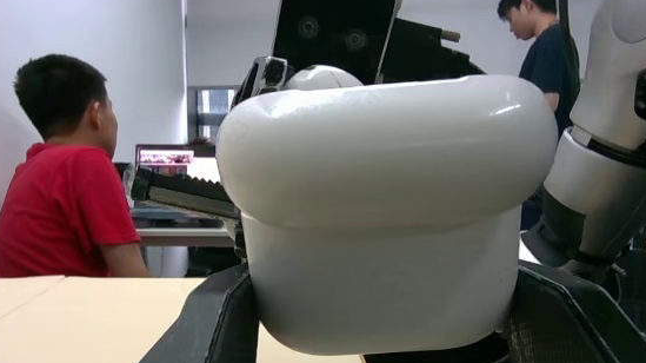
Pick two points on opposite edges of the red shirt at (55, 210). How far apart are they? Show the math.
Actual span ≈ 25.5 cm
Opposite edges: (1, 210), (128, 210)
Span in pixels = 128 − 1 = 127 px
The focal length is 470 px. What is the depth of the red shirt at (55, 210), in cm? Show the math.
Depth = focal length × actual span / span in pixels = 470 × 25.5 / 127 = 94.4 cm
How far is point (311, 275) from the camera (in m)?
0.085
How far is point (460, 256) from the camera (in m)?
0.083
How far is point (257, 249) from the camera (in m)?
0.087
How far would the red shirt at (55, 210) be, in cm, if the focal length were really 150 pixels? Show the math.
Depth = focal length × actual span / span in pixels = 150 × 25.5 / 127 = 30.1 cm
